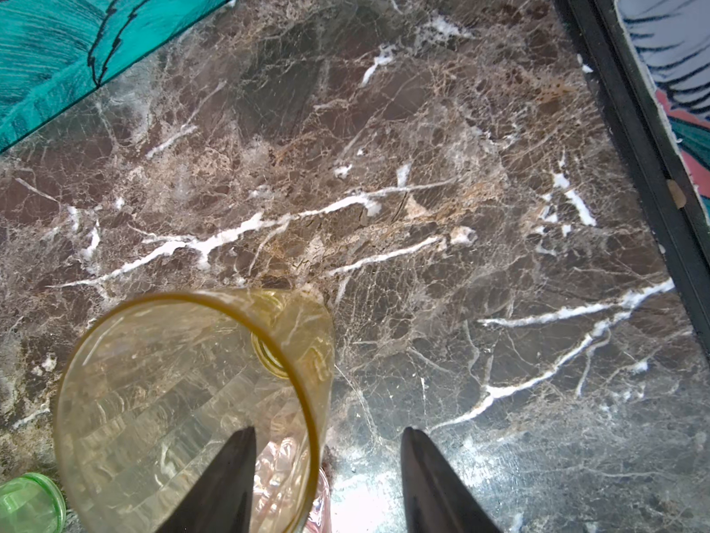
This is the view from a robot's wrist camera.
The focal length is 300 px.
end effector tip to the short green tumbler at (23, 506) distance: 11.9 inches
